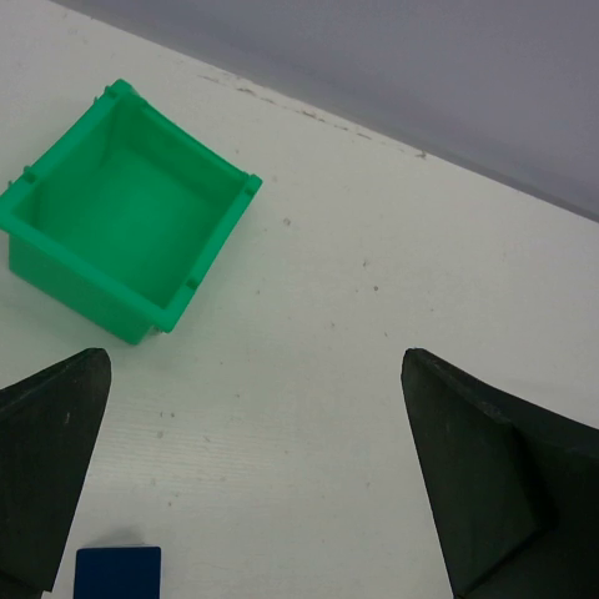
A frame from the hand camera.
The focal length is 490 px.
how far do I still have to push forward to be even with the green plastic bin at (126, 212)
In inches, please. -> 9.3 inches
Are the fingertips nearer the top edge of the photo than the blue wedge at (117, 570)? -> yes
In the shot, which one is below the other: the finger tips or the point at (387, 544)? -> the point at (387, 544)
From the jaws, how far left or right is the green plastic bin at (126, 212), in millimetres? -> 112 millimetres to the left
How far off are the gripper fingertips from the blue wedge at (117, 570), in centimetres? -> 20.2 centimetres
